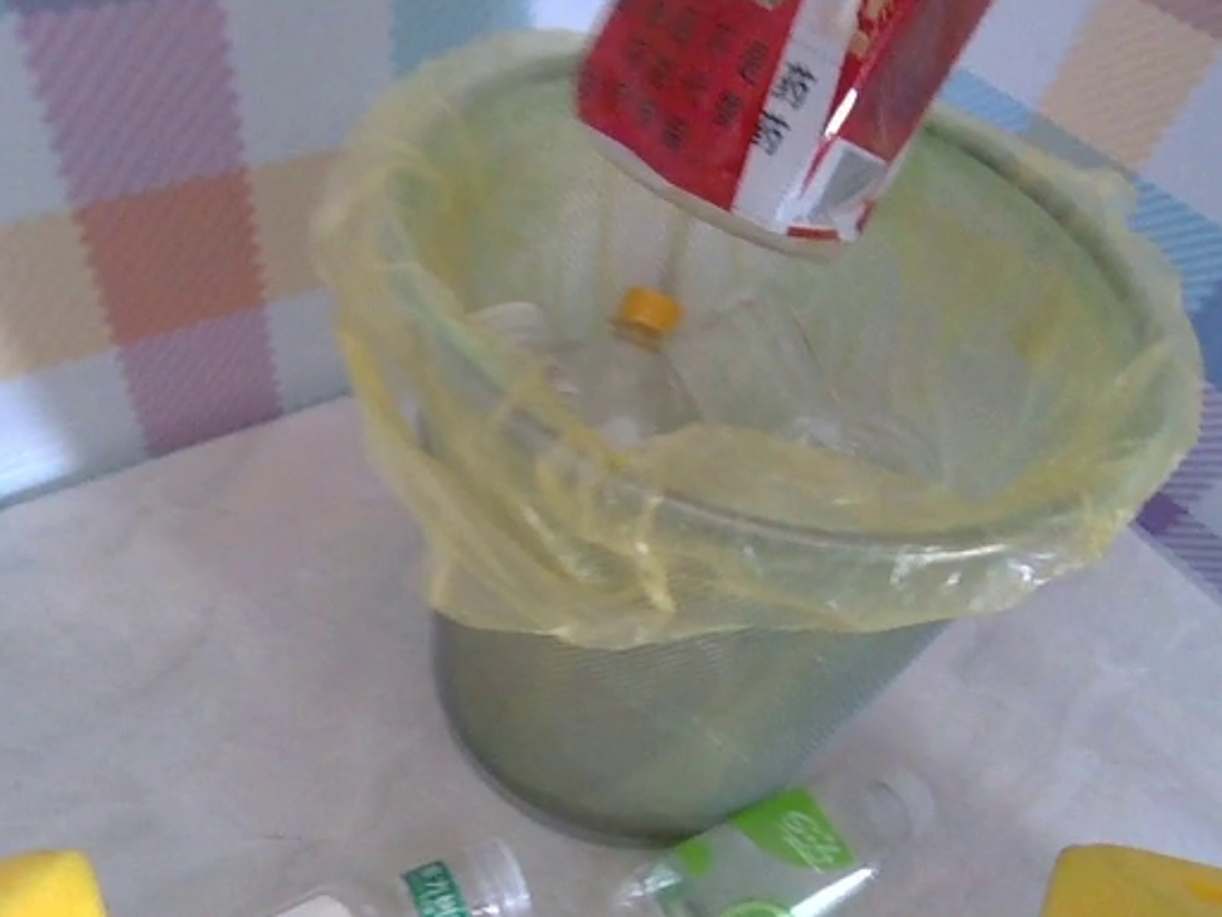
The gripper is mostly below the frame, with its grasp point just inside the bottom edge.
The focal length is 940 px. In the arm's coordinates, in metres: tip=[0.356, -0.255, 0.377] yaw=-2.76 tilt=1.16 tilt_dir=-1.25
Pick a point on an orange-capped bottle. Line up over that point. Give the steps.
Orange-capped bottle: pixel (640, 347)
Where the gripper would land: below the picture
Error right in the picture ~ 0.066 m
Error up in the picture ~ 0.336 m
Picture right, in the arm's axes = (cos(yaw), sin(yaw)) = (cos(-2.76), sin(-2.76)) = (-0.928, -0.372)
Picture up, in the arm's axes = (-sin(yaw), cos(yaw)) = (0.372, -0.928)
Move = error right * picture right + error up * picture up = 0.066 * (-0.928, -0.372) + 0.336 * (0.372, -0.928) = (0.064, -0.336) m
Goal = tip + move = (0.356, -0.255) + (0.064, -0.336) = (0.420, -0.591) m
Distance to move = sqrt(0.064**2 + (-0.336)**2) = 0.342 m
Already lined up (within 0.02 m)? 0.342 >= 0.02, so no
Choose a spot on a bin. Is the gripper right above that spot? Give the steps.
Bin: pixel (650, 743)
Where the gripper would land: below the picture
Error right in the picture ~ 0.067 m
Error up in the picture ~ 0.142 m
Picture right, in the arm's axes = (cos(yaw), sin(yaw)) = (cos(-2.76), sin(-2.76)) = (-0.928, -0.372)
Picture up, in the arm's axes = (-sin(yaw), cos(yaw)) = (0.372, -0.928)
Move = error right * picture right + error up * picture up = 0.067 * (-0.928, -0.372) + 0.142 * (0.372, -0.928) = (-0.009, -0.157) m
Goal = tip + move = (0.356, -0.255) + (-0.009, -0.157) = (0.347, -0.412) m
Distance to move = sqrt((-0.009)**2 + (-0.157)**2) = 0.157 m
Lined up (within 0.02 m)? 0.157 >= 0.02, so no
